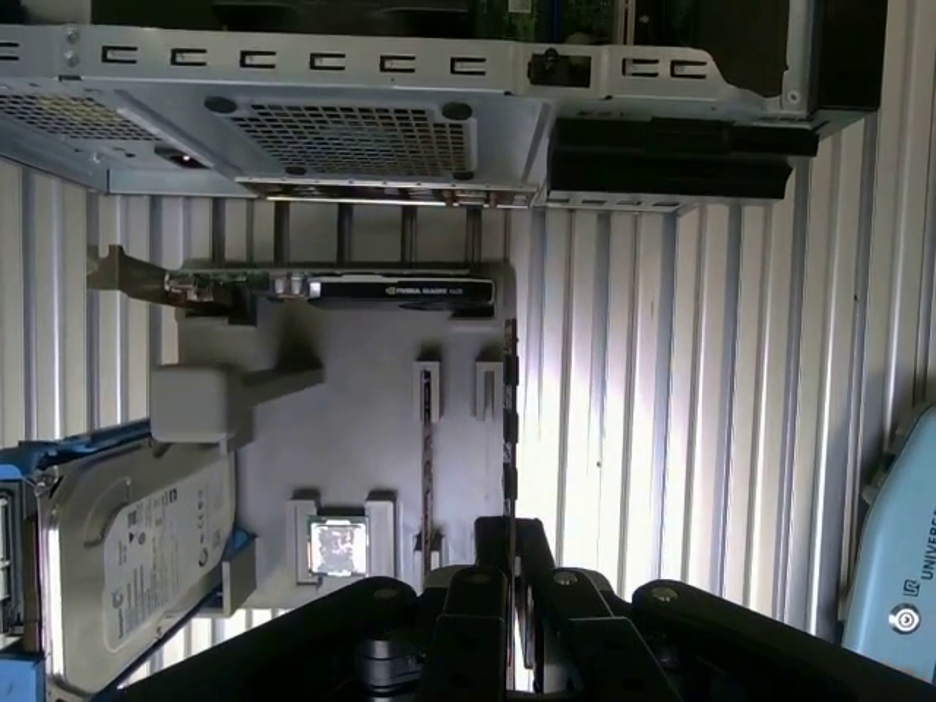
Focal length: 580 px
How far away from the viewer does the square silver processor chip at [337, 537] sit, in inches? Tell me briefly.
The camera is separated from the square silver processor chip at [337, 537] by 13.6 in.
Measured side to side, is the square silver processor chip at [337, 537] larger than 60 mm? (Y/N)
N
